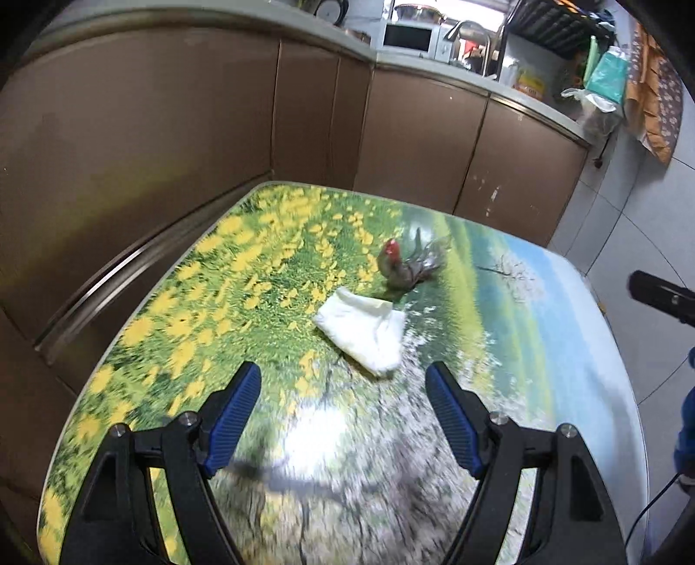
sensor-to-point x=413, y=384 distance - 181 millimeters
sensor-to-point x=226, y=235 distance - 286 millimeters
sensor-to-point x=405, y=427 distance - 156 millimeters
